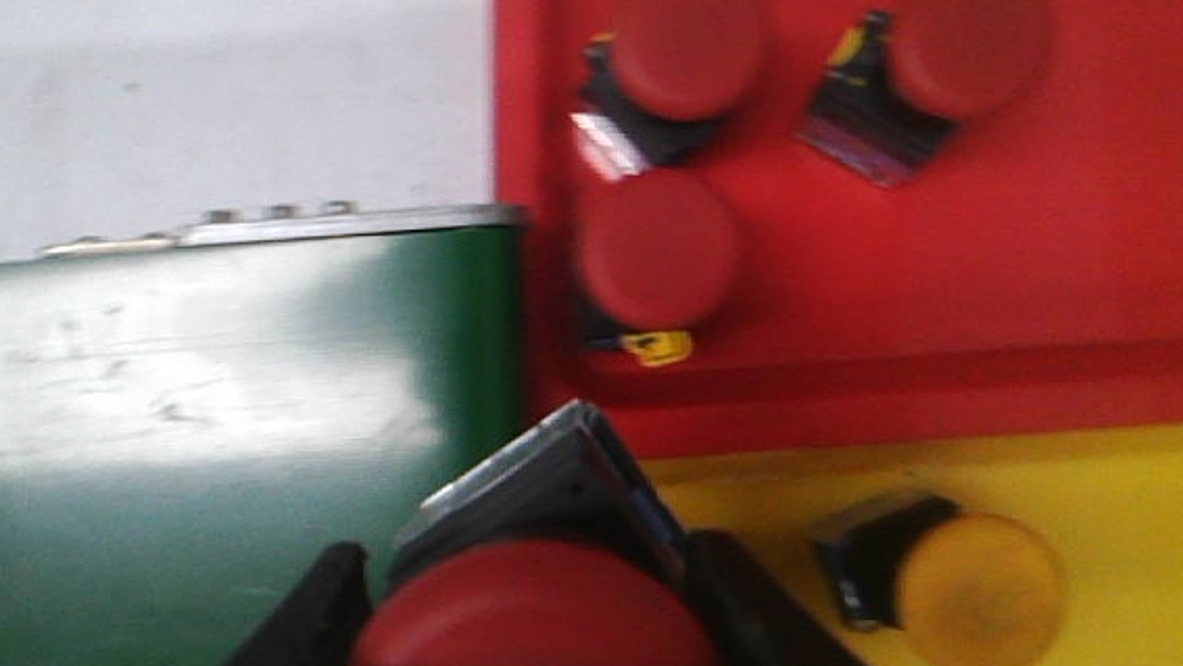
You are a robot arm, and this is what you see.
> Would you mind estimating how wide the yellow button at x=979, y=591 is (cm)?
approximately 3.7 cm
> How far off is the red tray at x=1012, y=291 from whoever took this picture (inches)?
approximately 12.2 in
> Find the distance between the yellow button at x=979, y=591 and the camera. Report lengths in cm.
approximately 23.4 cm
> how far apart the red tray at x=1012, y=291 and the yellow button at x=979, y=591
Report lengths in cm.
approximately 11.3 cm
